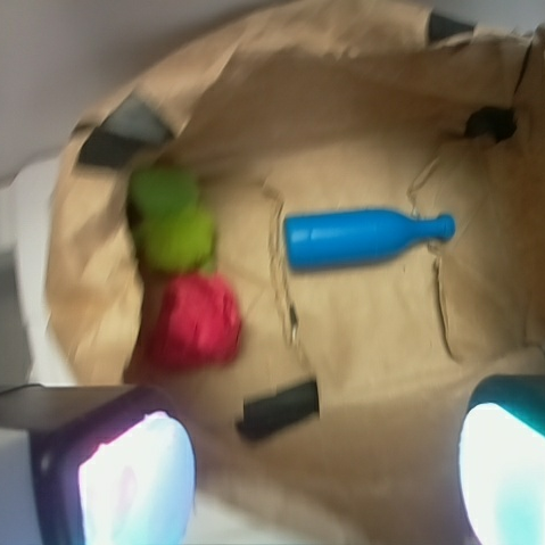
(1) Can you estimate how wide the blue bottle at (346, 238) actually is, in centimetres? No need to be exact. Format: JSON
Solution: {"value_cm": 3}
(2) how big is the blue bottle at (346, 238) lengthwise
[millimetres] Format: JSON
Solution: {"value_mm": 110}
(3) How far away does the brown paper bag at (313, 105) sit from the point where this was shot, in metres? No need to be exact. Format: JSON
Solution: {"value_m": 0.23}
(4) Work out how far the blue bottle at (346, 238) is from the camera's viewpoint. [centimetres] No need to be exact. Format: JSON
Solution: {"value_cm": 23}
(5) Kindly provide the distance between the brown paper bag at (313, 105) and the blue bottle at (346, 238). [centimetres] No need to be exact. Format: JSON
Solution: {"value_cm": 9}
